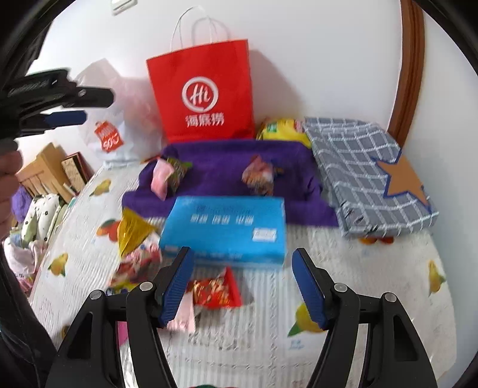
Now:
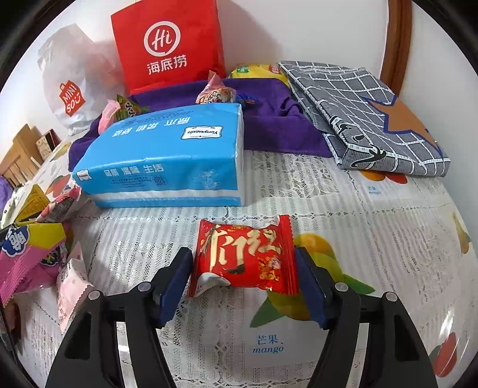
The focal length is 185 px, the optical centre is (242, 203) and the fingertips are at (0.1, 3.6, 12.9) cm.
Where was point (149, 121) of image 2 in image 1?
[220, 212]
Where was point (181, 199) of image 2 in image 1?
[244, 266]
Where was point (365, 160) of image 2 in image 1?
[361, 235]
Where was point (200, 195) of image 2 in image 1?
[258, 265]
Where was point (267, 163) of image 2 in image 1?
[296, 235]
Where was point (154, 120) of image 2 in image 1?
[224, 211]
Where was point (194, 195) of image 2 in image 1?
[254, 265]
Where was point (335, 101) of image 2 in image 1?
[347, 174]
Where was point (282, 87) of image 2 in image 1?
[306, 158]
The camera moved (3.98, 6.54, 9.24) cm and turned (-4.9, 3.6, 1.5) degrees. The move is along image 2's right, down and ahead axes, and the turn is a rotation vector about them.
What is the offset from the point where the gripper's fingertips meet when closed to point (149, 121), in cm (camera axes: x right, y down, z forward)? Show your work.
Match in image 1: (220, 212)
Lens distortion: too large to triangulate
Estimated depth ≈ 13.5 cm
Right of the camera ≈ -8.2 cm
Down from the camera ≈ -7.1 cm
Offset = (right, down, depth) - fingertips = (-8.2, -7.1, 13.5) - (0.1, 3.6, 12.9) = (-8.3, -10.7, 0.6) cm
Is that point where the fingertips would close? no
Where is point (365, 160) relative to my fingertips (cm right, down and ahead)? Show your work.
Match in image 1: (361, 235)
Lens distortion: too large to triangulate
Estimated depth ≈ 14.9 cm
Right of the camera ≈ 12.0 cm
Down from the camera ≈ -4.2 cm
Offset = (right, down, depth) - fingertips = (12.0, -4.2, 14.9) - (0.1, 3.6, 12.9) = (11.9, -7.8, 2.0) cm
Is that point where the fingertips would close? no
